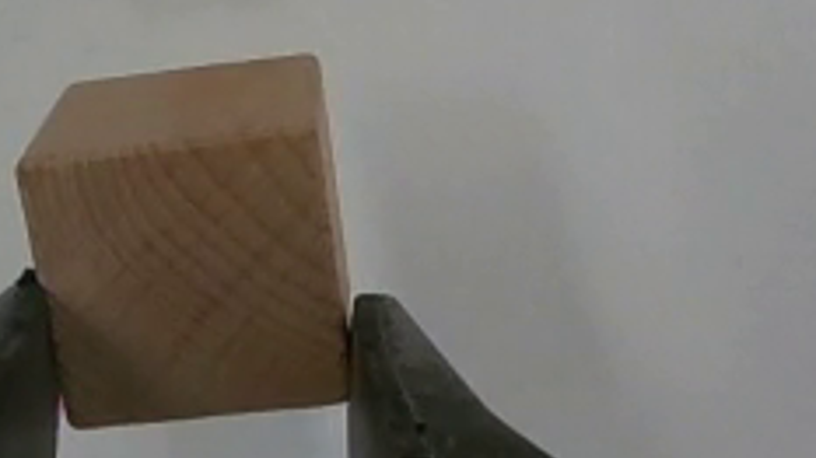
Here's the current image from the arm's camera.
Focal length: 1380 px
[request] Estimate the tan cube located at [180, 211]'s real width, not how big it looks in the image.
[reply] around 0.030 m
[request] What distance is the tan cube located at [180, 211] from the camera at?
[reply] around 0.134 m
